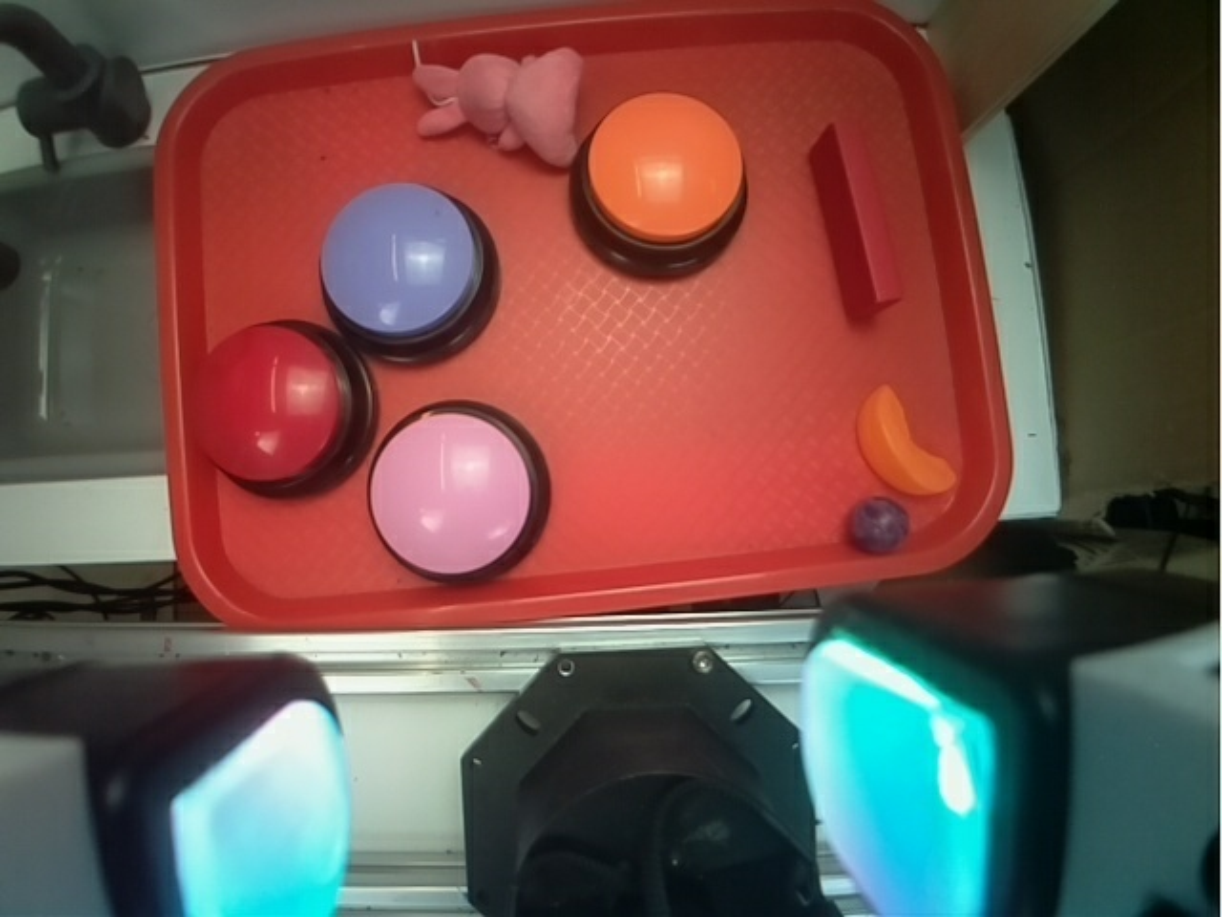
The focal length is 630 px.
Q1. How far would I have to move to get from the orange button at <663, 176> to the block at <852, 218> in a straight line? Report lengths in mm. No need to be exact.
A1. 94

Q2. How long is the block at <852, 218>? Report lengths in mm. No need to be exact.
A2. 92

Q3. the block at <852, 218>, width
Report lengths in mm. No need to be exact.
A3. 28

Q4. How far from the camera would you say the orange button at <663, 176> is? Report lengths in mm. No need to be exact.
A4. 282

